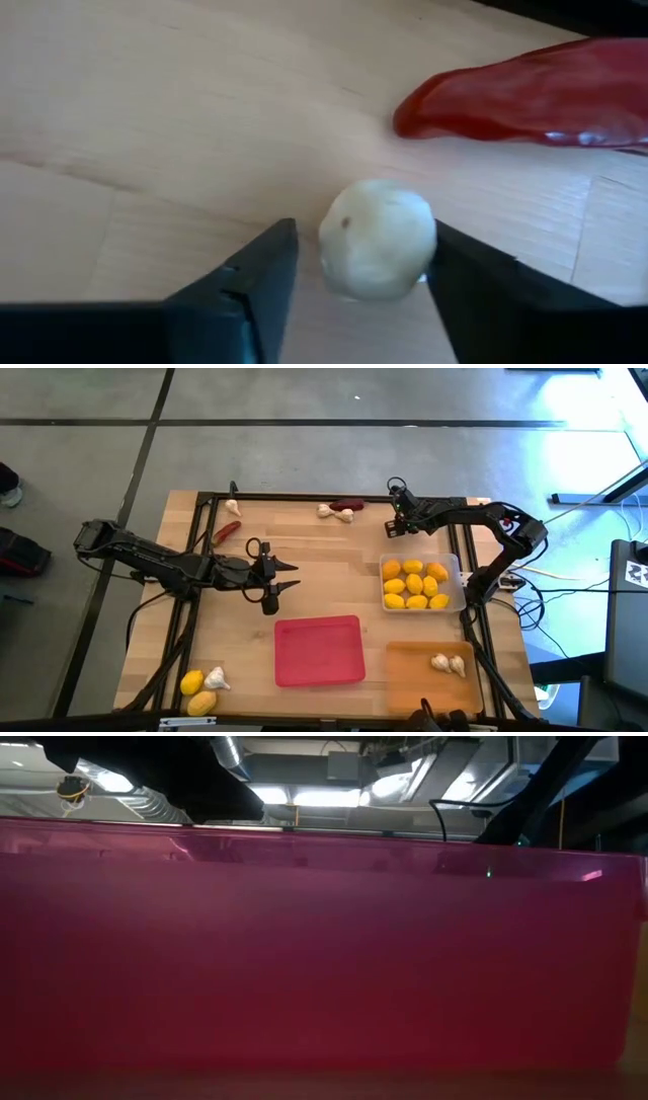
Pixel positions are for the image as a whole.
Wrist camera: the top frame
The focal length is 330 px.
Query: Please estimate the fingertips' distance from the dark red chili at [526, 96]. Answer in centimeters. No need to be exact. Tell me briefly.
Result: Around 7 centimetres, I'd say.
